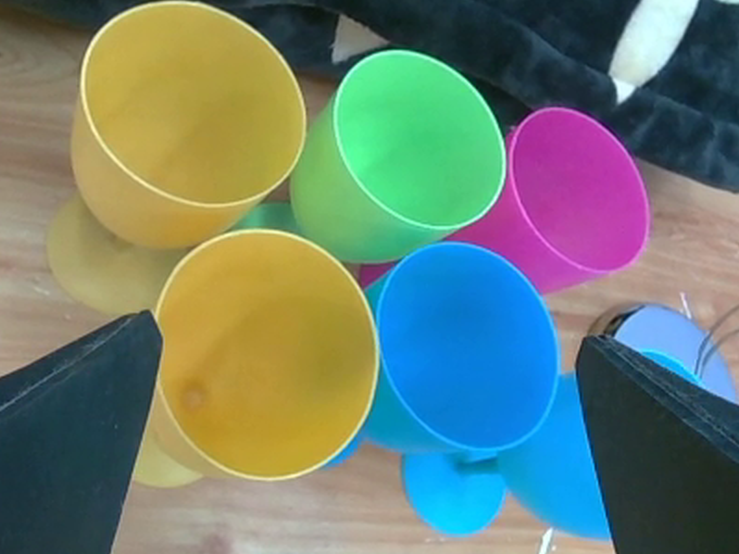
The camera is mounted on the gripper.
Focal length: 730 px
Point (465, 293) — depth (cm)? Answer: About 32.3 cm from the camera.
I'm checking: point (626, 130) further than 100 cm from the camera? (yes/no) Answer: no
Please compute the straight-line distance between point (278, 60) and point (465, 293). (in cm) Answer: They're about 12.8 cm apart.
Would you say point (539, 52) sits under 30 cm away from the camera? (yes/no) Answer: no
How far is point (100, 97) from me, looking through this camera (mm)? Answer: Roughly 292 mm.
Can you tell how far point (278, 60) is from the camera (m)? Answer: Close to 0.281 m.
